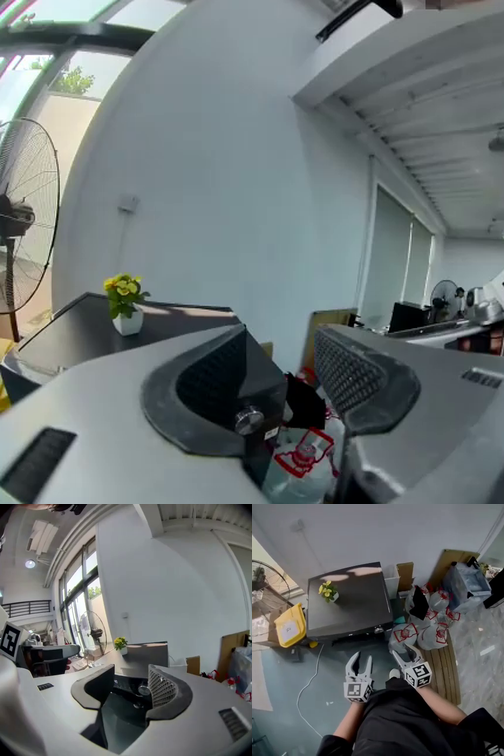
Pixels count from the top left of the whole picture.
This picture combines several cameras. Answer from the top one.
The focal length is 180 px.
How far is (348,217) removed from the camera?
144.4cm

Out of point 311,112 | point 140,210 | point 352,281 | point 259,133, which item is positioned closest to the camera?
point 140,210

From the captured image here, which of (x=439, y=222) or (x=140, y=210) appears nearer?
(x=140, y=210)

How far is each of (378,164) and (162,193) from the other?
85.90 inches

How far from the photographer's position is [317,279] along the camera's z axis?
4.410 feet

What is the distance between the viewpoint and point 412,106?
873mm

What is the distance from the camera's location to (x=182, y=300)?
973 mm

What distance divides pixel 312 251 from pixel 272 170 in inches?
26.30

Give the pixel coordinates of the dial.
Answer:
(247, 420)

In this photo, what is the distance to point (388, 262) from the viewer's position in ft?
6.894

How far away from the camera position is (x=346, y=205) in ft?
4.661

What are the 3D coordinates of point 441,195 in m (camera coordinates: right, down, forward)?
(3.250, -0.969, 1.921)

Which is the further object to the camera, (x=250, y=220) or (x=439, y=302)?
(x=439, y=302)

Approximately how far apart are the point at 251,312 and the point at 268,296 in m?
0.160

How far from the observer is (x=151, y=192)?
864 millimetres

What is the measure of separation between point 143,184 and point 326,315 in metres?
1.596

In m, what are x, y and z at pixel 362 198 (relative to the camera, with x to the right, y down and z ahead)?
(1.112, -0.541, 1.516)

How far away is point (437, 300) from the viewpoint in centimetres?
190.1
